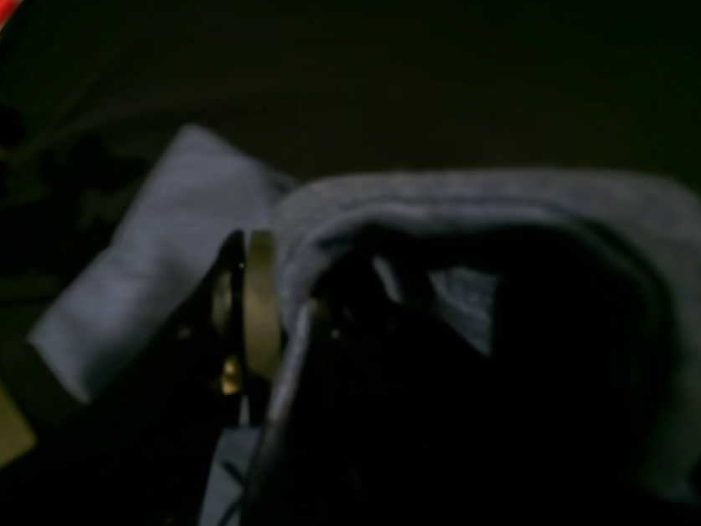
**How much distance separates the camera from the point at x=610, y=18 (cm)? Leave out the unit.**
26.9

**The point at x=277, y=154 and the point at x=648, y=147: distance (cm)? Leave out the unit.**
19.5

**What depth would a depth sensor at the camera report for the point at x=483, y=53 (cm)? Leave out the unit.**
28.1

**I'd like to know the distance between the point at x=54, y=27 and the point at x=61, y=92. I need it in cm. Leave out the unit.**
8.9

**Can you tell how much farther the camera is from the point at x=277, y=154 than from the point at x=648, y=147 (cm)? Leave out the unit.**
5.0

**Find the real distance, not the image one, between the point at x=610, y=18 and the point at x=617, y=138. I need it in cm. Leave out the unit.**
7.4

